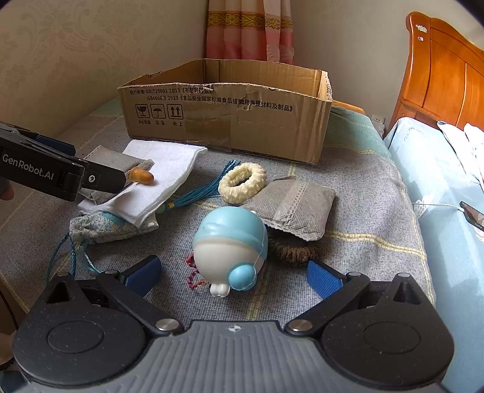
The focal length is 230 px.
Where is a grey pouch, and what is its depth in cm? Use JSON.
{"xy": [296, 208], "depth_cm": 15.7}
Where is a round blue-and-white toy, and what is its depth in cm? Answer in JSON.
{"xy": [230, 236], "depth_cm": 11.9}
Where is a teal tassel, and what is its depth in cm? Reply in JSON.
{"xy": [209, 190], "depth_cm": 20.1}
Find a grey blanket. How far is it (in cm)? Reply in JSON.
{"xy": [372, 236], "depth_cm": 16.3}
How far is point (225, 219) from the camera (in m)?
0.126
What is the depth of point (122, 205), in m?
0.154
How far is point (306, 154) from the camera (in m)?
0.221
